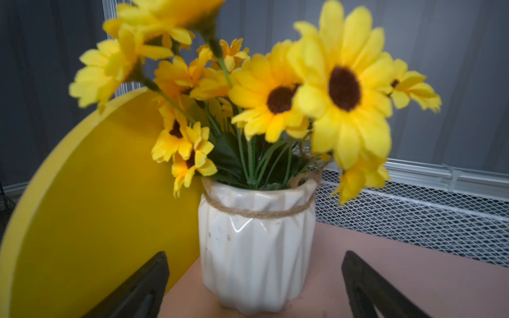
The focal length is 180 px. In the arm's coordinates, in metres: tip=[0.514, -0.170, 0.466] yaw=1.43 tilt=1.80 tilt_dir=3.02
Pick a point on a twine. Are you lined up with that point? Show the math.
Twine: pixel (256, 213)
Where the gripper would land if it went straight down: (254, 259)
Offset right in the image ≈ -0.001 m
Offset up in the image ≈ 0.007 m
Image right, in the arm's axes = (cos(yaw), sin(yaw)) = (cos(1.43), sin(1.43)) = (0.140, 0.990)
Image up, in the arm's axes = (-sin(yaw), cos(yaw)) = (-0.990, 0.140)
Move = offset right × image right + offset up × image up = -0.001 × (0.140, 0.990) + 0.007 × (-0.990, 0.140) = (-0.007, 0.000) m
Target = tip + move = (0.514, -0.170) + (-0.007, 0.000) = (0.507, -0.170) m
Distance to move = √((-0.007)² + 0.000²) = 0.007 m
Lined up (within 0.02 m)? 0.007 < 0.02, so yes
